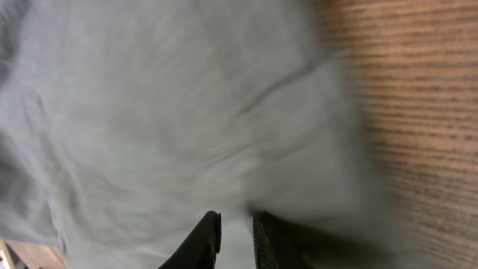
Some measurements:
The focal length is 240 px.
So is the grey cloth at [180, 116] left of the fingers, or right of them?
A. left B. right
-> A. left
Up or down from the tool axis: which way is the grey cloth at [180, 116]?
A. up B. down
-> A. up
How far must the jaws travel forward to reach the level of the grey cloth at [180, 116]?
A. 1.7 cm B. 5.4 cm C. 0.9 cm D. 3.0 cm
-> B. 5.4 cm
